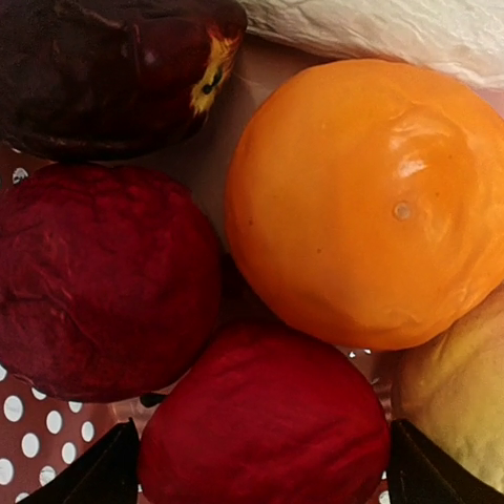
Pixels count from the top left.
Input: Where would you grab the dark red apple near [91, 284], its right or left side, to pull it in toward the middle of the image? Format: JSON
Output: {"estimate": "right"}
Input: Tapping the dark red apple on its right edge sends it which way, toward the centre or away from the centre of the image? Format: JSON
Output: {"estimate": "away from the centre"}
